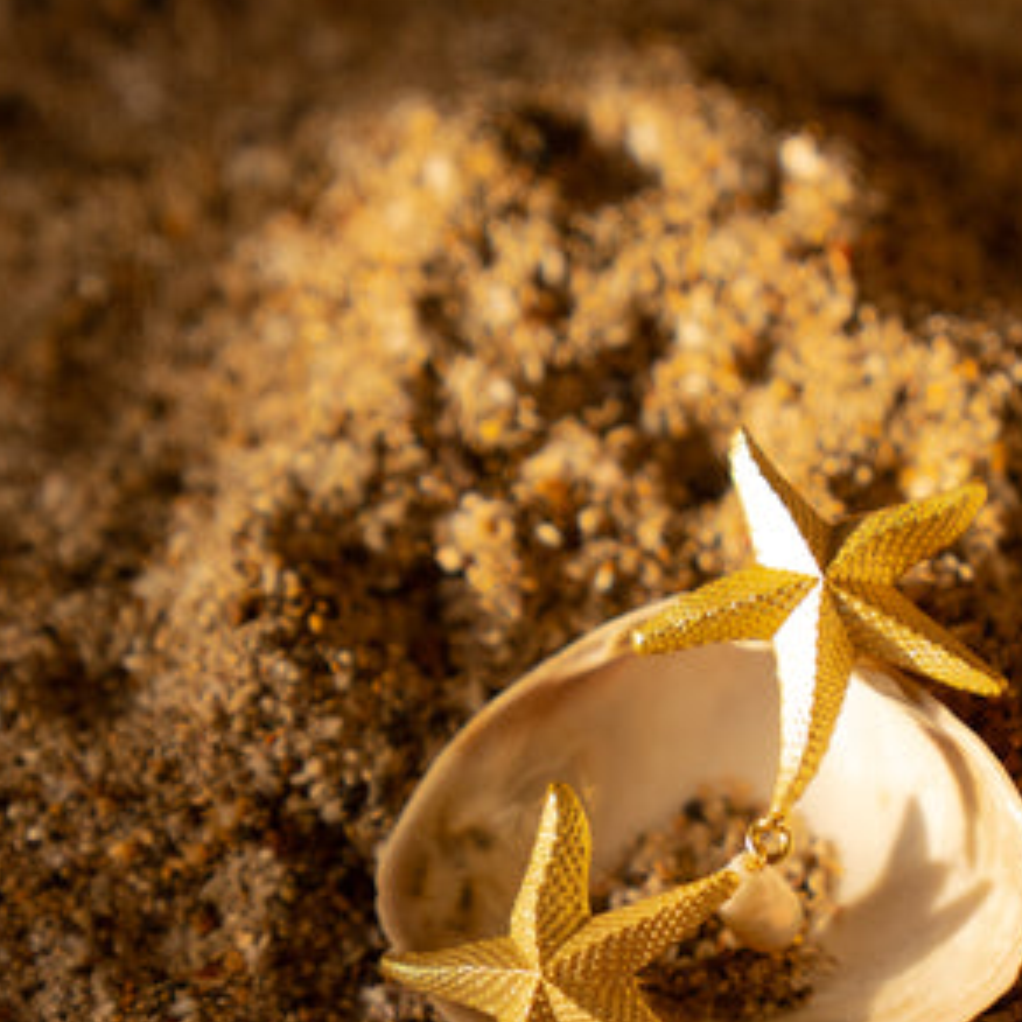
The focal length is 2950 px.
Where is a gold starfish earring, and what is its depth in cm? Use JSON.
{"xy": [778, 782], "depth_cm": 25.5}
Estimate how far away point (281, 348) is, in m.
0.287
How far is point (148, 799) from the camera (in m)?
0.259
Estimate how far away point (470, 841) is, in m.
0.253
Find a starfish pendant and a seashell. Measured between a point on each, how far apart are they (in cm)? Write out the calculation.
Starfish pendant: at (824, 603), depth: about 24.0 cm
Seashell: at (722, 740), depth: about 26.1 cm
Gap across the image: about 1.3 cm
Depth gap = 26.1 - 24.0 = 2.1 cm
Total distance = sqrt(gap across the image^2 + depth gap^2) = sqrt(1.3^2 + 2.1^2) = 2.5 cm
